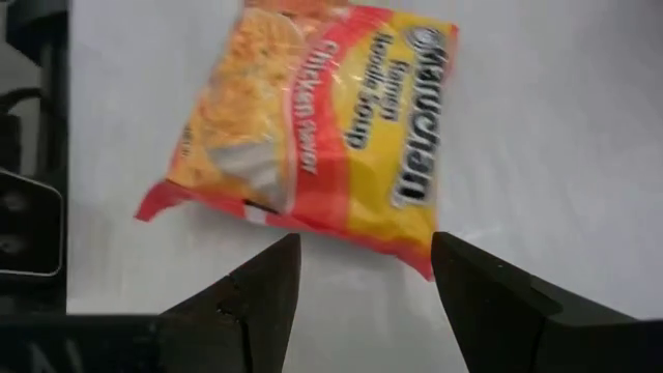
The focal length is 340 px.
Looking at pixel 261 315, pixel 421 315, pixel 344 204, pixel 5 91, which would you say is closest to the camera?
pixel 261 315

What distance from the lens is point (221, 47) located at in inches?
7.64

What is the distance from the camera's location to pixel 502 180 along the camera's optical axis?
0.528 feet

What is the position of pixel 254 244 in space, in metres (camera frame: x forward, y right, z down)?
(0.152, -0.036, 0.026)

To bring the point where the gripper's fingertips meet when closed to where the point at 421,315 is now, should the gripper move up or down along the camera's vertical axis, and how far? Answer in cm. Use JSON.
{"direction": "down", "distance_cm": 3.5}

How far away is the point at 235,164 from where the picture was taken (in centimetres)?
12.4

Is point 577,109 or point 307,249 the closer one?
point 307,249

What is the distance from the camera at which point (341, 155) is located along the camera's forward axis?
0.12 metres

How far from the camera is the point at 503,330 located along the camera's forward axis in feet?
0.22

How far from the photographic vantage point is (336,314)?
141 millimetres

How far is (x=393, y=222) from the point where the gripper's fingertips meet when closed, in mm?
15

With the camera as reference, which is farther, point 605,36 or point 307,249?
point 605,36

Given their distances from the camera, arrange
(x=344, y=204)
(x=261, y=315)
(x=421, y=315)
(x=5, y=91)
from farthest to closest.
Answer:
(x=5, y=91) > (x=421, y=315) > (x=344, y=204) > (x=261, y=315)

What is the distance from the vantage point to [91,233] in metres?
0.15

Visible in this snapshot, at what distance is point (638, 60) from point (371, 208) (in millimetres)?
188

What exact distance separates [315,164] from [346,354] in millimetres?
78

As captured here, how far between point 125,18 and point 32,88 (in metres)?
0.07

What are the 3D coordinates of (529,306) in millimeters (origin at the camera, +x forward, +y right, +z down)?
(61, 36, 22)

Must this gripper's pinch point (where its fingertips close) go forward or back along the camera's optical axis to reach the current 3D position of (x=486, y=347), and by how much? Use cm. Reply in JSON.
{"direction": "back", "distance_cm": 3.4}

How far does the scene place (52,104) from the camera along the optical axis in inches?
7.20

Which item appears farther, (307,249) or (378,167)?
(307,249)

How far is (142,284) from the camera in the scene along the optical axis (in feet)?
0.48

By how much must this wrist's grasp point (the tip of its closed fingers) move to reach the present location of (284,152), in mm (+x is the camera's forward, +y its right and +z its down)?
(15, -29, -31)

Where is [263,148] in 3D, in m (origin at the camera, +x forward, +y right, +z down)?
(0.125, -0.026, -0.014)

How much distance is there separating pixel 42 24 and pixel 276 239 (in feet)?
0.67

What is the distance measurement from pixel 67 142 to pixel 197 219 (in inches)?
3.36

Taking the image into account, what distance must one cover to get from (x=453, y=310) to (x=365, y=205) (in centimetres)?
4.4
